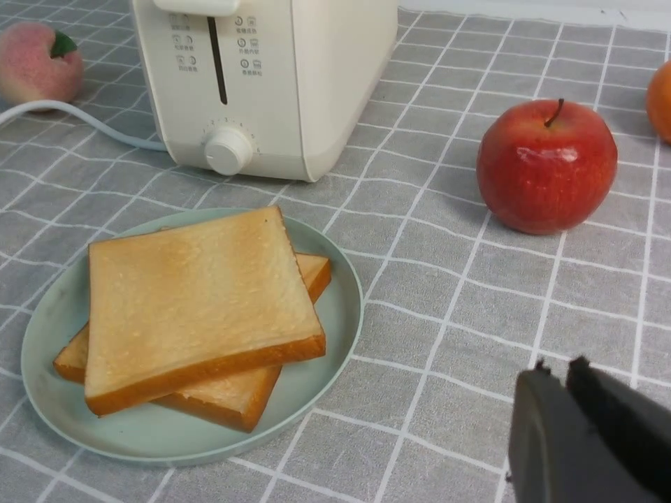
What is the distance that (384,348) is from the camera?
1.134 ft

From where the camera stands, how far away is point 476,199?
447 millimetres

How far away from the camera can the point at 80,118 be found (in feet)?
1.856

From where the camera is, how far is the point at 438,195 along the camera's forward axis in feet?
1.468

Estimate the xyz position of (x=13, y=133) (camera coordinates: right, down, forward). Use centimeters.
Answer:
(-28.4, -10.4, 55.3)

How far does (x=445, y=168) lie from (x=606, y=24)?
0.986 ft

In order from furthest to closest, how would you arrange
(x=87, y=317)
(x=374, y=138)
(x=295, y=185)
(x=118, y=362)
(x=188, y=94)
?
(x=374, y=138) > (x=295, y=185) > (x=188, y=94) > (x=87, y=317) > (x=118, y=362)

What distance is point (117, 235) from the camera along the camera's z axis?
430 millimetres

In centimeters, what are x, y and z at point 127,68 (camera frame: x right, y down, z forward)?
(-21.1, -18.7, 64.2)

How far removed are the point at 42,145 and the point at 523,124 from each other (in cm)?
38.9

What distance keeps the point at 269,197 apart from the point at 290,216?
30mm

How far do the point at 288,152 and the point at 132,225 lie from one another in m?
0.120

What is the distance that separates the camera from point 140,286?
1.120ft

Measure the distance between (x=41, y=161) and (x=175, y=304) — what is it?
259mm

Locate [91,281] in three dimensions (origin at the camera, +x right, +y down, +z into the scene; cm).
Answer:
(-13.5, 1.7, 34.6)

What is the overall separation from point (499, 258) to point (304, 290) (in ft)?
0.450

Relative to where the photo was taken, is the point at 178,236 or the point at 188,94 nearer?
the point at 178,236

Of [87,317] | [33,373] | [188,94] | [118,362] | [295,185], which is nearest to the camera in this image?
[118,362]

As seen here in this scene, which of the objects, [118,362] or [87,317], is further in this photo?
[87,317]

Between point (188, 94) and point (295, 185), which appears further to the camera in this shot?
point (295, 185)

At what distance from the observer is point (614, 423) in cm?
9.3

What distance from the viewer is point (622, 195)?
0.440m

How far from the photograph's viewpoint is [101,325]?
32.1cm
